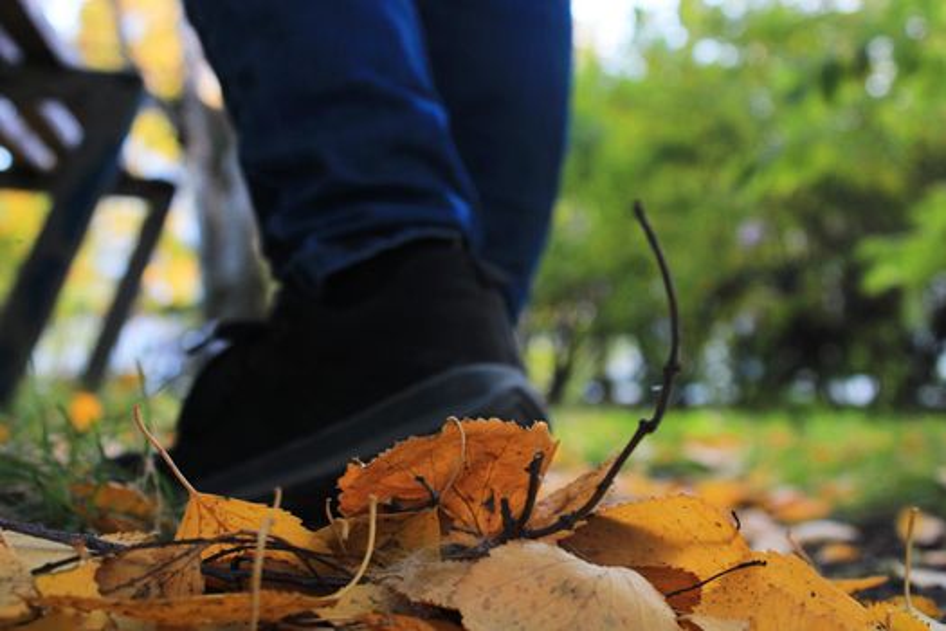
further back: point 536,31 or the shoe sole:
Point 536,31.
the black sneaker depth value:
83.7 centimeters.
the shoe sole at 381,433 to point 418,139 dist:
17.5 centimeters.
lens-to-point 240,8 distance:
85.3 centimeters.
